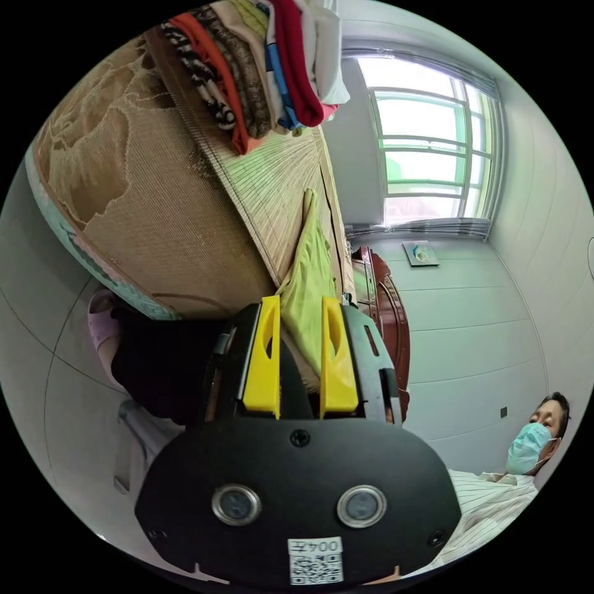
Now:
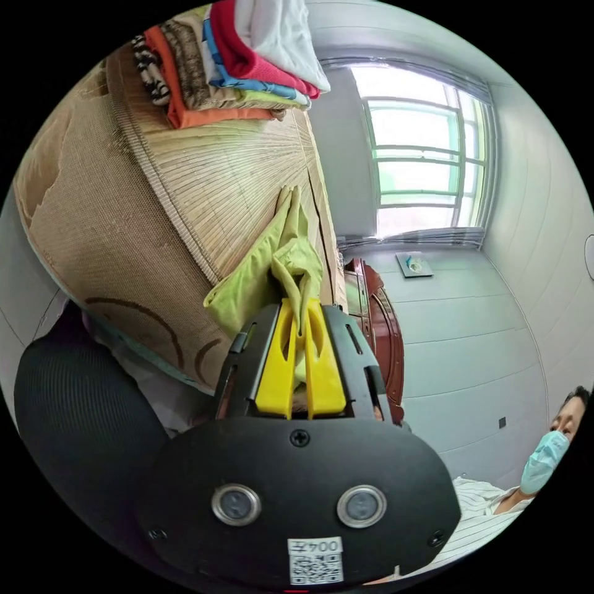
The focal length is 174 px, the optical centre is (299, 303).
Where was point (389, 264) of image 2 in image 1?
[396, 252]
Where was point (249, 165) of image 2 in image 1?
[285, 178]
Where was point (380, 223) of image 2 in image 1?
[387, 211]
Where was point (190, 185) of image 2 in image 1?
[258, 207]
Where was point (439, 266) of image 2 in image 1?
[445, 255]
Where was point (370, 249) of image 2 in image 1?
[377, 237]
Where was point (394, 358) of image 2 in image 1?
[400, 345]
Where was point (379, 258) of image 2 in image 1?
[386, 247]
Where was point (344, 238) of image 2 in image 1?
[352, 226]
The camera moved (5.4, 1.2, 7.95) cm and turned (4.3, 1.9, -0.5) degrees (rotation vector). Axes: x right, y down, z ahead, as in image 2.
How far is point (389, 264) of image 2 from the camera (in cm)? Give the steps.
Same point in image 1: (396, 252)
Lens distortion: too large to triangulate
Depth by eye ≈ 287.4 cm
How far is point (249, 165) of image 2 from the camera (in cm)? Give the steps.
Same point in image 1: (285, 178)
Lens distortion: too large to triangulate
Depth by eye ≈ 26.1 cm
